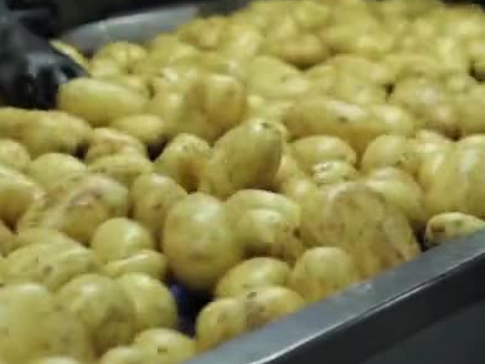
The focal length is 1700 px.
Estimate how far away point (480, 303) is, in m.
1.388
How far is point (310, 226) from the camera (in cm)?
146.4
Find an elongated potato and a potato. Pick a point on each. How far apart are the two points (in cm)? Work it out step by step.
Elongated potato: pixel (359, 226), depth ≈ 143.4 cm
Potato: pixel (29, 327), depth ≈ 121.7 cm
Difference in the image plane ≈ 27.7 cm
Depth difference = 143.4 - 121.7 = 21.7 cm
Total distance = sqrt(difference in the image plane^2 + depth difference^2) = sqrt(27.7^2 + 21.7^2) = 35.2 cm
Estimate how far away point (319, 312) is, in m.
1.236
